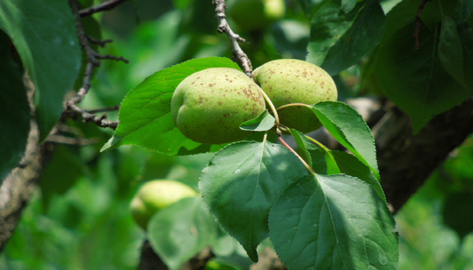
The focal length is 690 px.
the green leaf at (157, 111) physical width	5.3 cm.
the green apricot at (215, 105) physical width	3.6 cm.
